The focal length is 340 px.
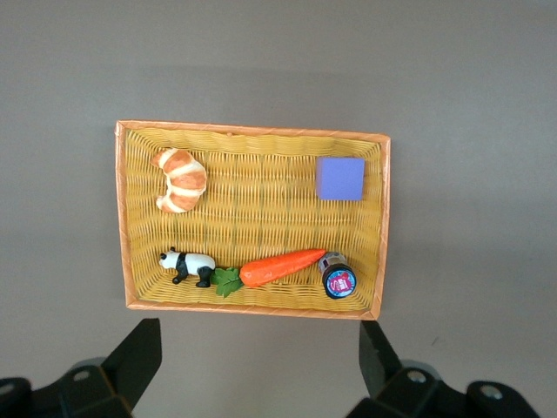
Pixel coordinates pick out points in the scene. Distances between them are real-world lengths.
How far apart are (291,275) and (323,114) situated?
0.884ft

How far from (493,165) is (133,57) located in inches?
23.82

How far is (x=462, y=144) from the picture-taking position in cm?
54.9

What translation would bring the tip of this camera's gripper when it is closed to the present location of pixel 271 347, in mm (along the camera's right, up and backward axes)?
(-6, -178, -439)

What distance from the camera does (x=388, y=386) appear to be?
0.10 m

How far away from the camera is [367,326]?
139mm

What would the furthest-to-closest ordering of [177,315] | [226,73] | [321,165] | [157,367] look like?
[177,315] > [226,73] > [321,165] > [157,367]

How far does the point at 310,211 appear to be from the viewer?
0.56m

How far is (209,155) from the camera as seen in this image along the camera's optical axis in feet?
1.78

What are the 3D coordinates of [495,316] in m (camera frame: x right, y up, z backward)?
(0.385, -0.186, -0.599)

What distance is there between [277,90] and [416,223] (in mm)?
319

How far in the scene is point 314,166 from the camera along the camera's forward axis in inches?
21.55

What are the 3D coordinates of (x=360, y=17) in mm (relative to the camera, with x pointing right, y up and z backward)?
(123, 301, -516)

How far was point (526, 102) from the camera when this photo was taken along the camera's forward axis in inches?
21.25

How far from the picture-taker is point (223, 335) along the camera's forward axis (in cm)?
59.8

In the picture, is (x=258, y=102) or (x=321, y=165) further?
(x=258, y=102)

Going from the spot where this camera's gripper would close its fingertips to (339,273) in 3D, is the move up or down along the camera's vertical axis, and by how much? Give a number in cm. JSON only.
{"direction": "down", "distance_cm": 2.6}

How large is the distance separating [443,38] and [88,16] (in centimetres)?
54.9

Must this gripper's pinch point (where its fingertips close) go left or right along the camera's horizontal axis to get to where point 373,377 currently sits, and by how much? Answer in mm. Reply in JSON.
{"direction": "right", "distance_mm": 45}

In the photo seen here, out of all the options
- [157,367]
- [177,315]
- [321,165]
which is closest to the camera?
[157,367]

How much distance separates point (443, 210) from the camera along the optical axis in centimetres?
56.7

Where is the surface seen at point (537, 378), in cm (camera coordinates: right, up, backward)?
(47.4, -30.6, -62.0)

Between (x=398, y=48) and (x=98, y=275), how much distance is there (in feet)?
2.03

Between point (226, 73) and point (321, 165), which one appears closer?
point (321, 165)

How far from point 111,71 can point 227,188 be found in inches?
10.06

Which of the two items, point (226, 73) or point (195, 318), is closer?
point (226, 73)

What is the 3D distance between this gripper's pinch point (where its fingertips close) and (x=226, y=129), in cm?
37.0
